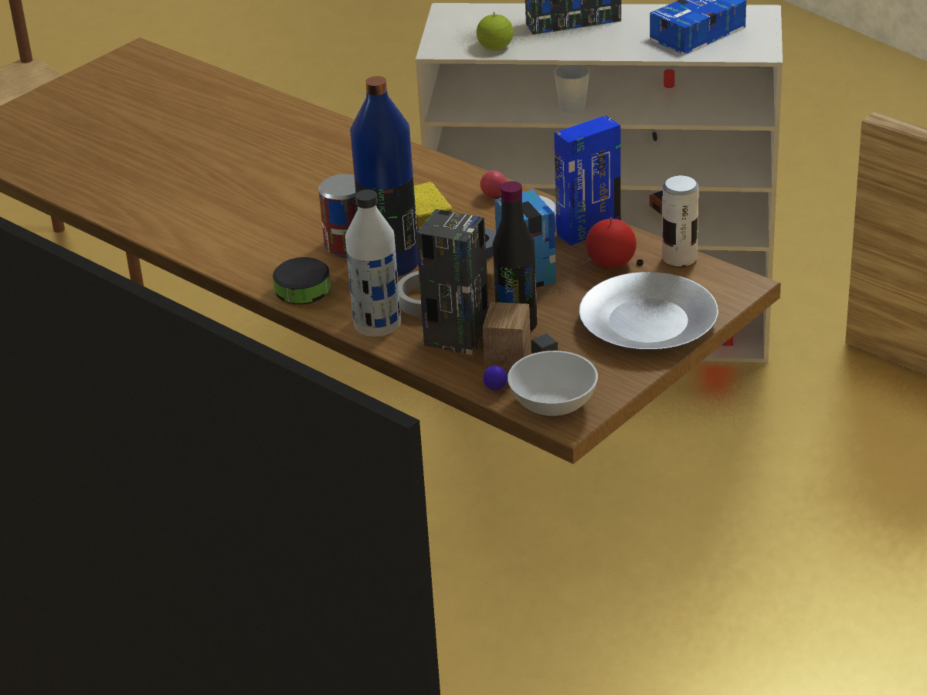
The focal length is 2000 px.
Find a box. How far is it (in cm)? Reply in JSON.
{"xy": [453, 280], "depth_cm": 279.4}
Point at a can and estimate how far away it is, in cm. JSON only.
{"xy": [301, 280], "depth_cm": 297.6}
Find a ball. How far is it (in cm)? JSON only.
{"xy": [494, 378], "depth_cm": 276.3}
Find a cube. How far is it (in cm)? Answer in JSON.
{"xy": [543, 344], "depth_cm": 282.4}
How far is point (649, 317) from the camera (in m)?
2.906
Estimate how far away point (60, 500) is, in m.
3.031
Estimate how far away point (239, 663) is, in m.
2.896
